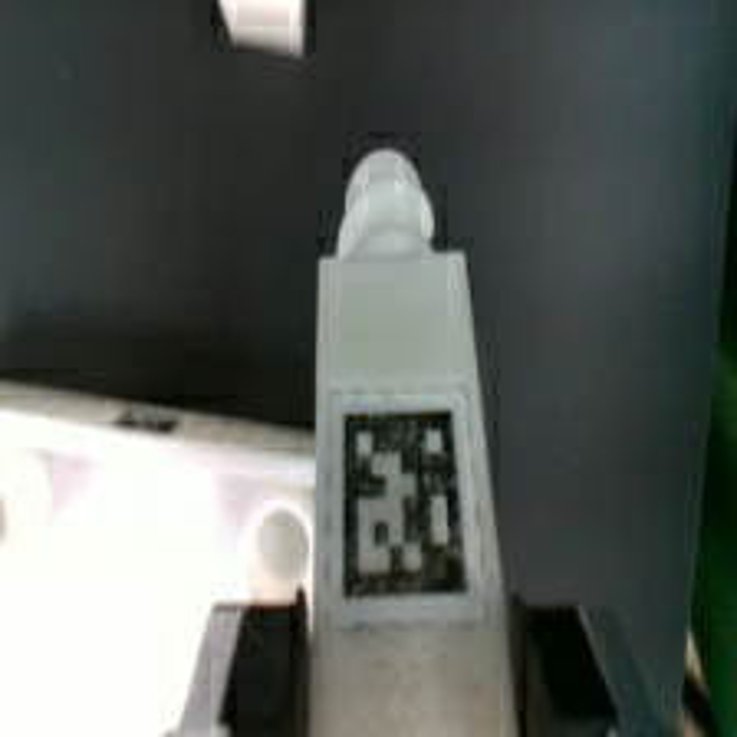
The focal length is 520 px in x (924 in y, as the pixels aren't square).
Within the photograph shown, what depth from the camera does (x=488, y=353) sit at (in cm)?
23.6

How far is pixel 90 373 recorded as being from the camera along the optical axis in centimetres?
21.9

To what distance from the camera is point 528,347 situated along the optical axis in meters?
0.24

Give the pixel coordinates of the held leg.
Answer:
[399, 412]

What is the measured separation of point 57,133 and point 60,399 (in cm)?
6.2

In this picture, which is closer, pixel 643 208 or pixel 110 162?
pixel 110 162

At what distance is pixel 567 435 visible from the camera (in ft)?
0.79

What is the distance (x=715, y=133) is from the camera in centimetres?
24.3

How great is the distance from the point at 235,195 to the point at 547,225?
14.0 cm

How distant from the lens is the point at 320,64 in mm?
227

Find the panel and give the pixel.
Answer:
(133, 495)

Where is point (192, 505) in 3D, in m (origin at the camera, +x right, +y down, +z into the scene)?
(-0.078, 0.034, 0.223)

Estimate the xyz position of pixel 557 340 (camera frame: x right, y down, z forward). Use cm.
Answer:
(8.4, -0.6, 23.9)

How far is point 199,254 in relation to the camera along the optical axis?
0.22 meters

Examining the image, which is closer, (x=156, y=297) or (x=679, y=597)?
(x=156, y=297)

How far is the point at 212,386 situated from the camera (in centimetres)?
22.4

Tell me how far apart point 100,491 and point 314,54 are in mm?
139

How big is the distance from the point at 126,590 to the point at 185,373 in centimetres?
5.7
